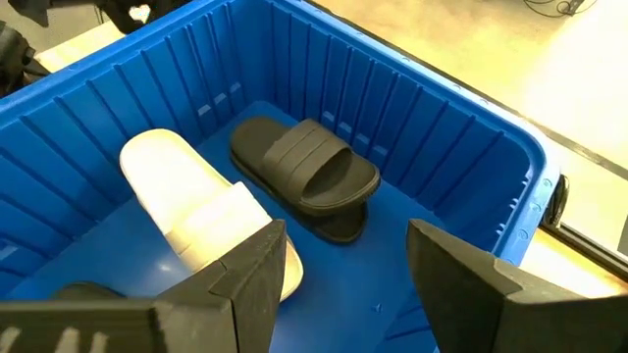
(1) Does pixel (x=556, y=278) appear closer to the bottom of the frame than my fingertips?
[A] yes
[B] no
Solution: [A] yes
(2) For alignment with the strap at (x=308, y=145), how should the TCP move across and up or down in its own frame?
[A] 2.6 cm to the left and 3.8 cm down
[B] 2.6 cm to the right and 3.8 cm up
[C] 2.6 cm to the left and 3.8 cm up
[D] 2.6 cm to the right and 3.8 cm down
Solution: [A] 2.6 cm to the left and 3.8 cm down
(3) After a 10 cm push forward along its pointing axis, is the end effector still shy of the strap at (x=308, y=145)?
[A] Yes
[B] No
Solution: [A] Yes
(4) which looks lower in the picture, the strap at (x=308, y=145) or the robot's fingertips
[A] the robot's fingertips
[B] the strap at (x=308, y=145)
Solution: [A] the robot's fingertips
